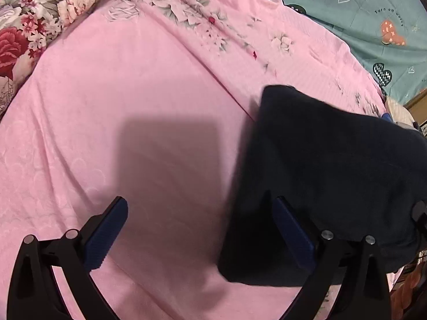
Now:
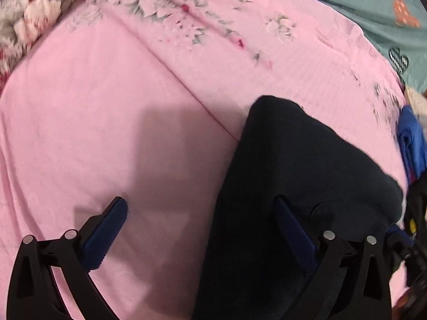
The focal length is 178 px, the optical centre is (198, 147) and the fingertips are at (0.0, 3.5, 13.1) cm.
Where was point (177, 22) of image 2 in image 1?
[206, 31]
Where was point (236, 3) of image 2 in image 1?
[249, 20]
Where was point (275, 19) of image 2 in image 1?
[278, 37]
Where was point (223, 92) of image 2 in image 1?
[245, 89]
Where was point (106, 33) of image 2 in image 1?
[147, 29]
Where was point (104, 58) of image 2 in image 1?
[150, 50]
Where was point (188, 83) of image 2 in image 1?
[221, 79]
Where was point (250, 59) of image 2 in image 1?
[261, 67]
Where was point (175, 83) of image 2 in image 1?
[210, 78]
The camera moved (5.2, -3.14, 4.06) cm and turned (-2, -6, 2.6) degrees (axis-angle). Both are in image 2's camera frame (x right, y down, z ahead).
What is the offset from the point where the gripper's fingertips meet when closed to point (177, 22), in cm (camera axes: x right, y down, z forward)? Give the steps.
Same point in image 1: (206, 31)
Lens distortion: too large to triangulate
Depth by eye ≈ 17.4 cm
Right of the camera ≈ -2.5 cm
Down from the camera ≈ -15.0 cm
From the fingertips = (right, down, depth) - fingertips = (-2.5, -15.0, 17.4) - (0.0, 3.5, 13.1) = (-2.5, -18.5, 4.3) cm
Between the fingers? no
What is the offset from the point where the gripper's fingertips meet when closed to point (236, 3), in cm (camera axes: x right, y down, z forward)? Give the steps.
Same point in image 1: (249, 20)
Lens distortion: too large to triangulate
Depth by eye ≈ 19.5 cm
Right of the camera ≈ 5.6 cm
Down from the camera ≈ -21.4 cm
From the fingertips = (right, down, depth) - fingertips = (5.6, -21.4, 19.5) - (0.0, 3.5, 13.1) = (5.6, -24.9, 6.4) cm
Between the fingers? no
